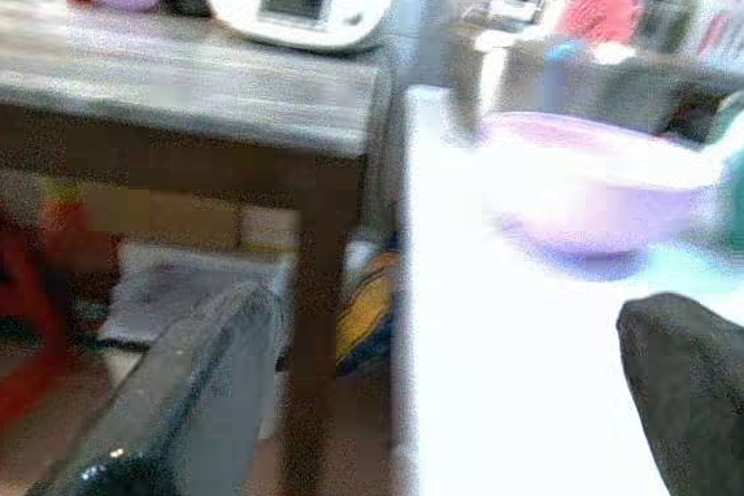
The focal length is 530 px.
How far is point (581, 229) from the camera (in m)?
0.315
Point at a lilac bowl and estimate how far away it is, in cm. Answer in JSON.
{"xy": [575, 205], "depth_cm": 30.2}
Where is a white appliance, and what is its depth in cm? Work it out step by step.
Pixel: (304, 14)
Edges: (216, 16), (384, 16)
Apparent size = 384 - 216 = 168 px
Actual size ~ 26.6 cm
Distance = focal length * actual size / apparent size = 530 * 26.6 / 168 = 83.9 cm
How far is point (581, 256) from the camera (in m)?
0.330
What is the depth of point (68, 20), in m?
0.764
